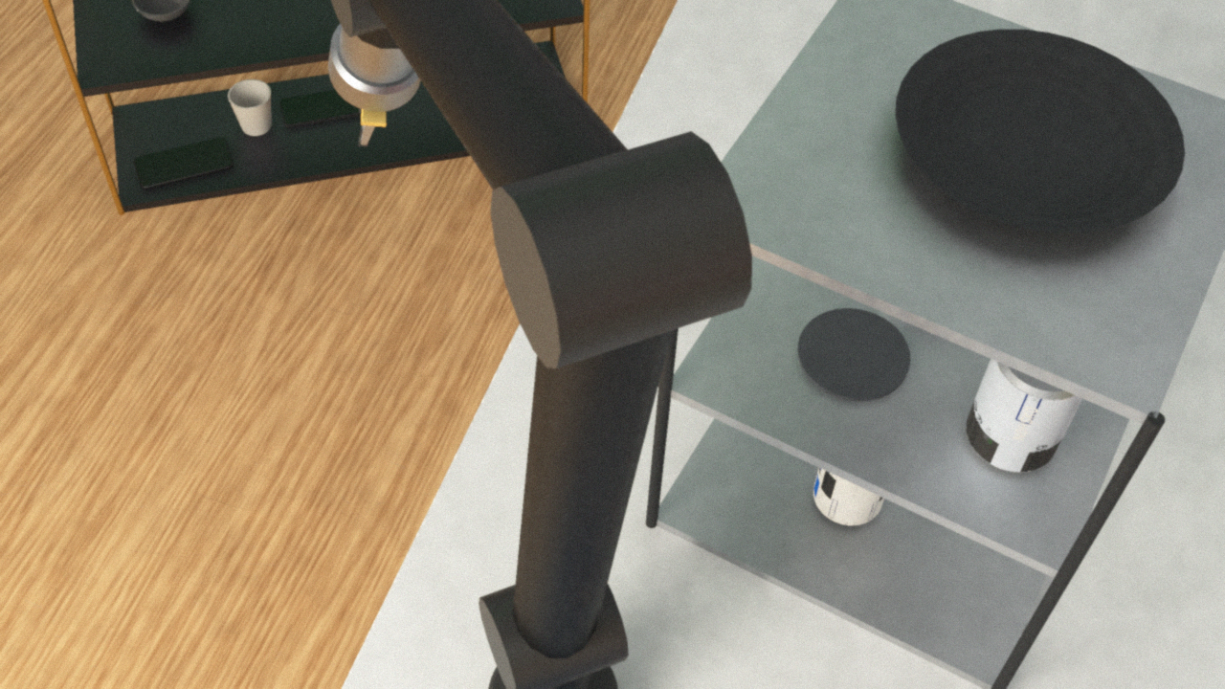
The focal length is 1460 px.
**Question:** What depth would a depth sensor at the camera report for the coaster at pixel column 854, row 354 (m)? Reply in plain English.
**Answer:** By my estimate, the coaster at pixel column 854, row 354 is 1.23 m from the camera.

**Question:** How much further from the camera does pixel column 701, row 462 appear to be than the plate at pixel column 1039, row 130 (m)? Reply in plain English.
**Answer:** How much farther pixel column 701, row 462 is than the plate at pixel column 1039, row 130 from the camera: 0.32 m.

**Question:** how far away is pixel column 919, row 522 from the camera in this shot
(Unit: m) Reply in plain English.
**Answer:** The distance between the lens and pixel column 919, row 522 is 1.38 m.

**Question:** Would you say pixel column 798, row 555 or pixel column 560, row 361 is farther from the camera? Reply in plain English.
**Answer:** Measured from the camera, the farther of pixel column 798, row 555 and pixel column 560, row 361 is pixel column 798, row 555.

